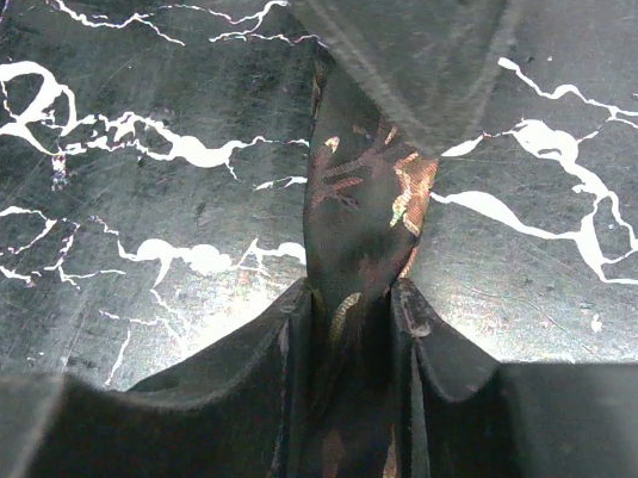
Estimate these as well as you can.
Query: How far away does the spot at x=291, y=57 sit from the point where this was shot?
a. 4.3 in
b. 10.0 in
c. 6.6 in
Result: c
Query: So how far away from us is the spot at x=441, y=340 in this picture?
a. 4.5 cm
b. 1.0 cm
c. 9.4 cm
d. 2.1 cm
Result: c
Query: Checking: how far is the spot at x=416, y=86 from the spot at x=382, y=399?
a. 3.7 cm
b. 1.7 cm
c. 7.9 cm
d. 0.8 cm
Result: c
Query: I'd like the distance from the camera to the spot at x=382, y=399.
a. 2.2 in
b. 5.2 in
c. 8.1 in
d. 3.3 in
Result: b
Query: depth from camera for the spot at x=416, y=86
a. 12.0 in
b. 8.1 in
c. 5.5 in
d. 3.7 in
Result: d
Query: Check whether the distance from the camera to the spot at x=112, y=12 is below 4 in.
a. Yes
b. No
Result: b
